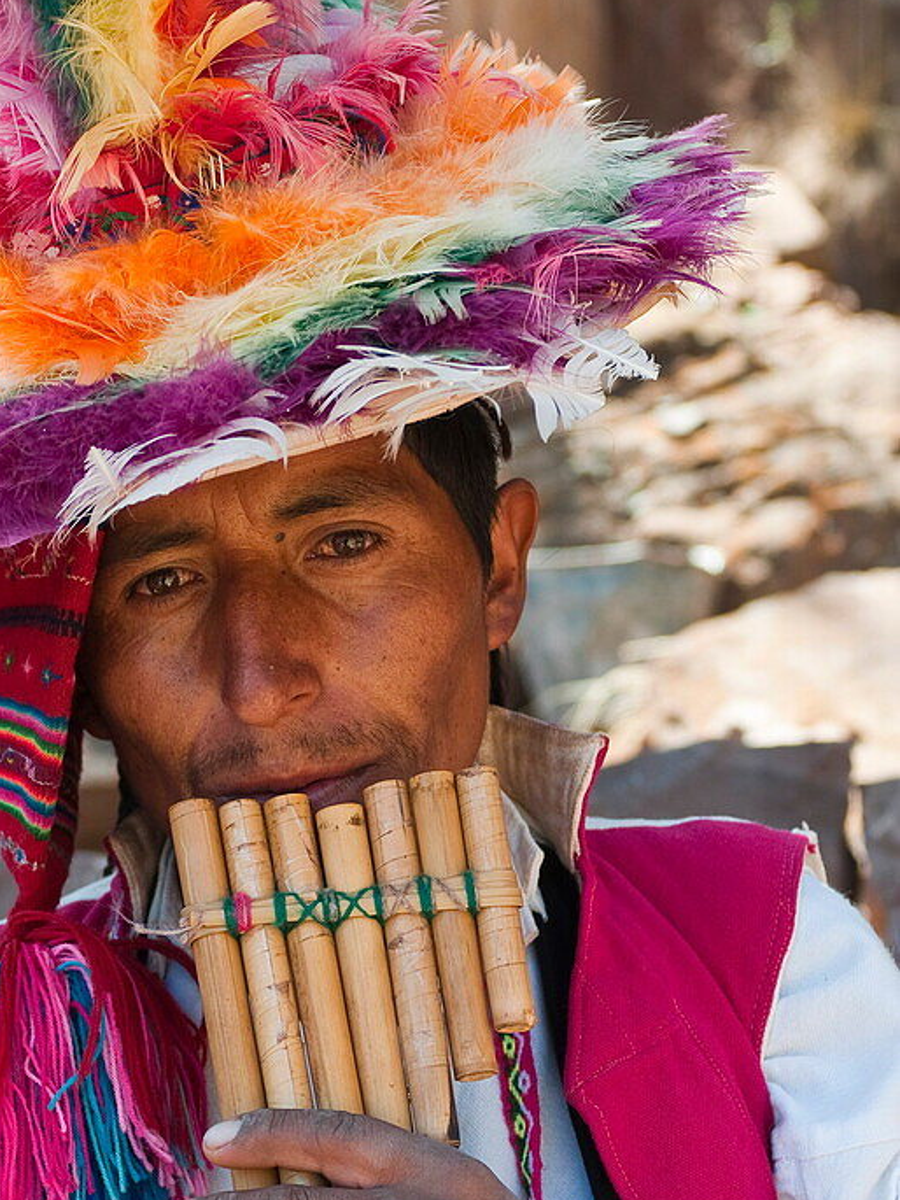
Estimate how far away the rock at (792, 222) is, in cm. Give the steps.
Edges: (776, 170), (776, 262)
Actual size ≈ 29.0 cm
Apparent size = 262 - 170 = 92 px
Focal length ≈ 2010 px
Distance = focal length · actual size / apparent size = 2010 · 29.0 / 92 = 633.6 cm
